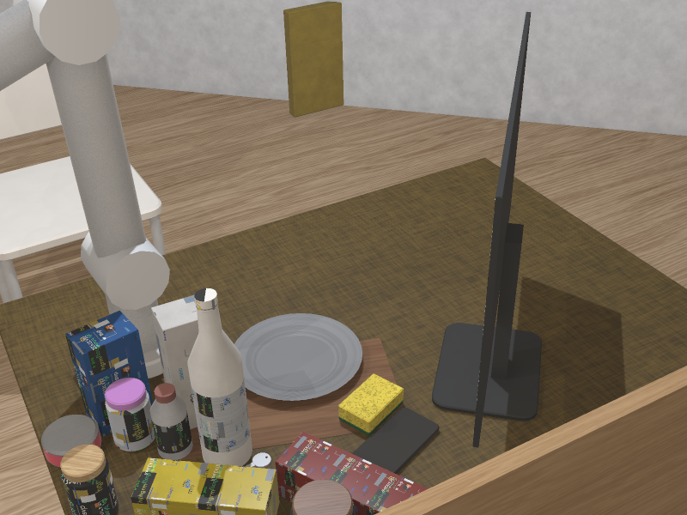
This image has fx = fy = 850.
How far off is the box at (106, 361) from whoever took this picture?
128 centimeters
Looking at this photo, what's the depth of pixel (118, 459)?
130 centimeters
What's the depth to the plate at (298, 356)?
148 centimeters
